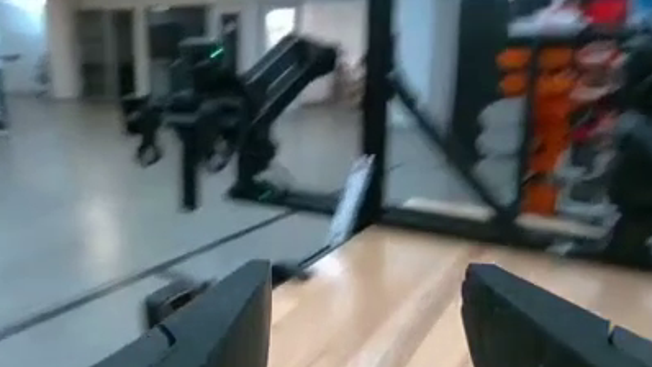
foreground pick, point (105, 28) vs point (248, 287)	point (248, 287)
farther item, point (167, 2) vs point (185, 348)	point (167, 2)
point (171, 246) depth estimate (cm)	319
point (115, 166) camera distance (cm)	484
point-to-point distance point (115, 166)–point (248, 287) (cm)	514
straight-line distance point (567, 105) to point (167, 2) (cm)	430
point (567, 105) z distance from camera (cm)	241
